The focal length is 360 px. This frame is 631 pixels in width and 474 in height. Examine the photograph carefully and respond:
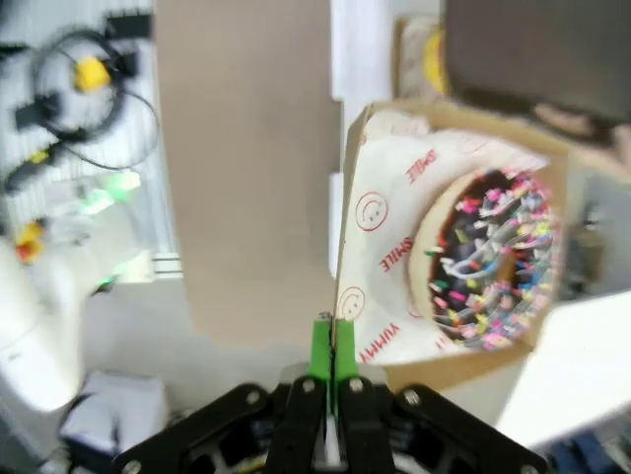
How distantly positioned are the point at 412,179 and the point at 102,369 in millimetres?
2368

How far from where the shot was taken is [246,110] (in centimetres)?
45.8

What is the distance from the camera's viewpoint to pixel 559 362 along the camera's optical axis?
82.1 centimetres

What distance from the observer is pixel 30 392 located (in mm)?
344

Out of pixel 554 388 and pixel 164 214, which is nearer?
pixel 164 214

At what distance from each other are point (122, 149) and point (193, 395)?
1.84 m

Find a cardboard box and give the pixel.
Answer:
[430, 373]

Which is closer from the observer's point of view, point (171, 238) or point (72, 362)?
point (72, 362)

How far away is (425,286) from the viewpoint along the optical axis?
167 mm

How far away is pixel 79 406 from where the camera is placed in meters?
1.60

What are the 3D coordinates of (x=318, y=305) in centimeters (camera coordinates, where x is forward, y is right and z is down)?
(59.9, 0.5, 10.2)

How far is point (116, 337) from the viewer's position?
5.884 ft

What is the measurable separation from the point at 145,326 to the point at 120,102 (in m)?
1.52

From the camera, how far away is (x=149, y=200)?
658 mm

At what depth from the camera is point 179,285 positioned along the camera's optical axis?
1.69 meters

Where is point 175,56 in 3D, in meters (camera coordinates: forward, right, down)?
(0.418, -0.192, -0.258)

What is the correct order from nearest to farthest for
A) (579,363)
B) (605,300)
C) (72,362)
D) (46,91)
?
(72,362), (46,91), (605,300), (579,363)

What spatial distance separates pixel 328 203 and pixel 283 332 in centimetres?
24.5
